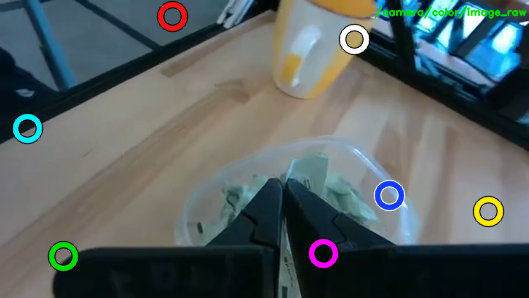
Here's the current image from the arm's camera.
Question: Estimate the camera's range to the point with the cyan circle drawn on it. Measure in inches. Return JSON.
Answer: {"answer_in": 7.8}

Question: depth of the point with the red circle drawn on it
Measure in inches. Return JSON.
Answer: {"answer_in": 70.7}

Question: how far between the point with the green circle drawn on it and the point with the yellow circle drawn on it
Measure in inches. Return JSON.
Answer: {"answer_in": 14.0}

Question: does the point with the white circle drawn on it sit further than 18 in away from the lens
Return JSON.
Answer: {"answer": false}

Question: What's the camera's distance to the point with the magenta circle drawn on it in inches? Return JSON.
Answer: {"answer_in": 2.5}

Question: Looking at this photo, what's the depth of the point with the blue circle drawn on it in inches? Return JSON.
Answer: {"answer_in": 9.6}

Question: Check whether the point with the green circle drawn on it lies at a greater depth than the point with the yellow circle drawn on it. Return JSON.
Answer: {"answer": false}

